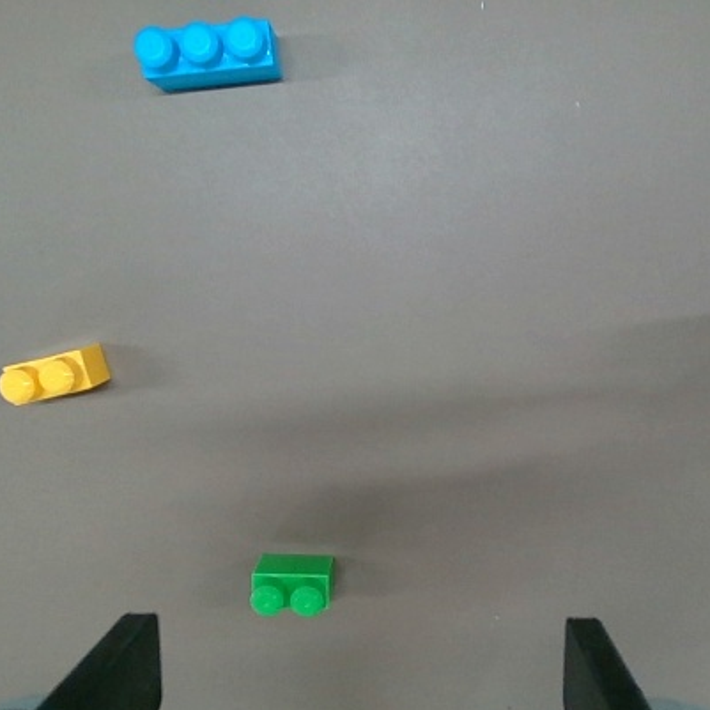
1. For avoiding the green brick at x=294, y=581, which lateral direction is correct for the gripper?
Right
2. Which vertical direction in the frame gets the green brick at x=294, y=581 over to the yellow block at x=71, y=372?
Up
3. Which way across the photo must the green brick at x=294, y=581 be dragged so that it reaches the yellow block at x=71, y=372? Answer right or left.
Left
4. Is 710 mm of forward travel too little to carry the fingertips to the point where they line up with the yellow block at x=71, y=372? (Y/N)
N
